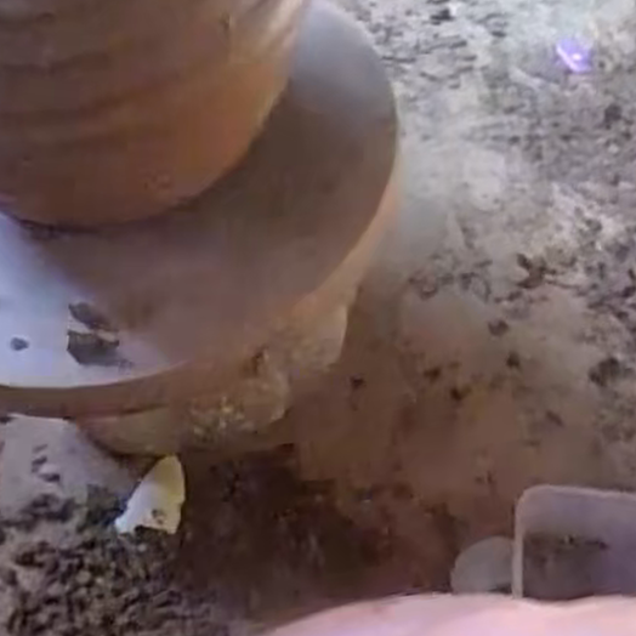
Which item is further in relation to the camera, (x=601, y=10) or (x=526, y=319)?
(x=601, y=10)

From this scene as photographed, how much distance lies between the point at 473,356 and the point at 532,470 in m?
0.115

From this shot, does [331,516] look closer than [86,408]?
No

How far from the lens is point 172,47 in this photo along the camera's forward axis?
452 millimetres

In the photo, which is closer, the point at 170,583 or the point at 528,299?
the point at 170,583

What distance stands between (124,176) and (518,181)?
0.563m

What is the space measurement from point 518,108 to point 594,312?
25.9 cm

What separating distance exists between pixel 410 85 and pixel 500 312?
0.942 ft

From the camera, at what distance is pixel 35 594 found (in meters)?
0.780

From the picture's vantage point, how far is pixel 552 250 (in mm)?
909

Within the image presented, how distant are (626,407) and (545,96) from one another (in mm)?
369

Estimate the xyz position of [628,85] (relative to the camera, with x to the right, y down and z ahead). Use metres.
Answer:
(0.339, -0.254, 0.985)

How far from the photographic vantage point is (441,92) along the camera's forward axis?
102.9 centimetres

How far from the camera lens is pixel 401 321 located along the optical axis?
88.9cm

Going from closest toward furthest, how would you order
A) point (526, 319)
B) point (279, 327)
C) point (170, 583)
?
point (279, 327) → point (170, 583) → point (526, 319)

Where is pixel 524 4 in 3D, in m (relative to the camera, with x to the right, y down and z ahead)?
(0.248, -0.376, 1.081)

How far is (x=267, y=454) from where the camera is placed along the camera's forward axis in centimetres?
83.1

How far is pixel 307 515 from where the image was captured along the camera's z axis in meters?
0.804

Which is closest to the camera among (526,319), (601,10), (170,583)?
(170,583)

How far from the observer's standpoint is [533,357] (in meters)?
0.851

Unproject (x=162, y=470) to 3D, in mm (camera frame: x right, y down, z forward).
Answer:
(-128, 125, 812)

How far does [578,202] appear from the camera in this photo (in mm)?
932

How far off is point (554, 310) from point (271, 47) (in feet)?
1.529
